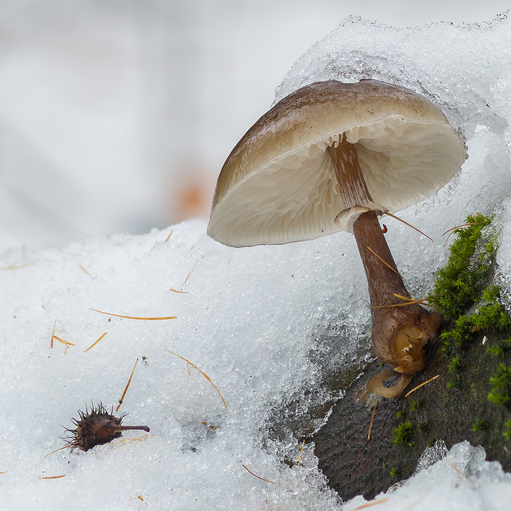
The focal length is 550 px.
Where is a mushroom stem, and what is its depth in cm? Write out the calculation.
Pixel: (381, 271)
Opposite edges: (341, 140), (414, 370)
Size in the image = √((414 - 341)² + (370 - 140)²) = 241 px
Real size ≈ 7.1 cm
Distance from the camera = focal length × real size / size in the image = 550 × 7.1 / 241 = 16.2 cm
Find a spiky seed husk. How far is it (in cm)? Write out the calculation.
Pixel: (96, 428)
Opposite edges: (62, 438), (147, 426)
Size in the image = √((147 - 62)² + (438 - 426)²) = 86 px
Real size ≈ 2.6 cm
Distance from the camera = focal length × real size / size in the image = 550 × 2.6 / 86 = 16.6 cm
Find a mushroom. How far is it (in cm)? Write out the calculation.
Pixel: (344, 191)
Opposite edges: (301, 89), (417, 370)
Size in the image = √((417 - 301)² + (370 - 89)²) = 304 px
Real size ≈ 9.1 cm
Distance from the camera = focal length × real size / size in the image = 550 × 9.1 / 304 = 16.5 cm
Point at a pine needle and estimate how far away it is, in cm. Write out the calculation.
Pixel: (133, 318)
Opposite edges: (89, 308), (177, 318)
Size in the image = √((177 - 89)² + (318 - 308)²) = 89 px
Real size ≈ 3.2 cm
Distance from the camera = focal length × real size / size in the image = 550 × 3.2 / 89 = 19.8 cm
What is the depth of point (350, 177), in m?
0.167
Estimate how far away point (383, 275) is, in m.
0.162
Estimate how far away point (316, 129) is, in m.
0.139
